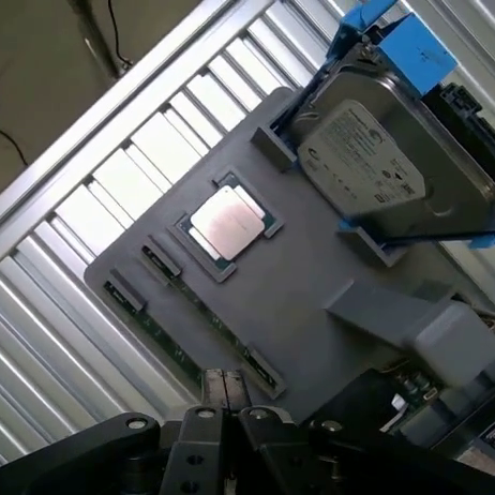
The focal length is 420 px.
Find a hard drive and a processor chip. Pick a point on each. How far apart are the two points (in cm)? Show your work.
Hard drive: at (364, 162), depth ≈ 22.1 cm
Processor chip: at (226, 223), depth ≈ 29.7 cm
Difference in the image plane ≈ 7.1 cm
Depth difference = 29.7 - 22.1 = 7.6 cm
Straight-line distance = sqrt(difference in the image plane^2 + depth difference^2) = sqrt(7.1^2 + 7.6^2) = 10.4 cm
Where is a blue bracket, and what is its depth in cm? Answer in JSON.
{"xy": [402, 49], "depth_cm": 15.4}
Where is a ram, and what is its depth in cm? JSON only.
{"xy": [168, 343], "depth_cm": 31.3}
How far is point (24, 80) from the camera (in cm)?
113.9
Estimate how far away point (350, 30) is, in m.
0.161
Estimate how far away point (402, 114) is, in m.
0.169
